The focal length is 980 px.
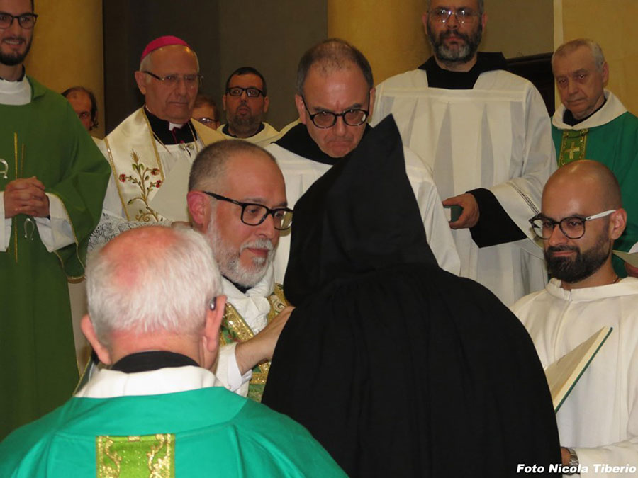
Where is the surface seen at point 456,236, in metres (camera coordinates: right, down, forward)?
(0.72, -0.01, 5.14)

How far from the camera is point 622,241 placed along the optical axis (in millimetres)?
5332

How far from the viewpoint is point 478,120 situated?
5406 mm

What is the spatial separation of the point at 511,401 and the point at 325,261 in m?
0.56

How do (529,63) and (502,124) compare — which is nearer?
(502,124)

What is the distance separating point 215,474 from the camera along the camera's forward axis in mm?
1885

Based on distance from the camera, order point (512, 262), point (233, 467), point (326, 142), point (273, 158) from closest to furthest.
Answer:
point (233, 467) < point (273, 158) < point (326, 142) < point (512, 262)

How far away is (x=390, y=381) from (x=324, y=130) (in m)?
2.21

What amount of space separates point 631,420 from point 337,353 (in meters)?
1.61

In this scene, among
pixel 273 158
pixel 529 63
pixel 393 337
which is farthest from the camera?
pixel 529 63

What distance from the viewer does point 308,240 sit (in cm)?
245

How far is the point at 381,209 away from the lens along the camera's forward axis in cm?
237

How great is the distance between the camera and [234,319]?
11.0ft

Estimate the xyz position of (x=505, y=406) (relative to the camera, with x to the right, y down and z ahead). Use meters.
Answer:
(0.44, 0.40, 2.32)

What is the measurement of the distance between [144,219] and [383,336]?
3.32 meters

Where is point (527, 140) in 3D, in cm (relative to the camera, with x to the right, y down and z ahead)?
(115, -54, 536)

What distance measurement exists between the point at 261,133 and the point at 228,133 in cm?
40

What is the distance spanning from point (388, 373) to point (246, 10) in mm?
11053

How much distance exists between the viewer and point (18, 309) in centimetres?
496

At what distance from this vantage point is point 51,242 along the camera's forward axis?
16.3 feet

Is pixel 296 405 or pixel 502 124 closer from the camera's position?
pixel 296 405

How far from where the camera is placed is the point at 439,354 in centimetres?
228

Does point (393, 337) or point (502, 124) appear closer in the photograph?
point (393, 337)
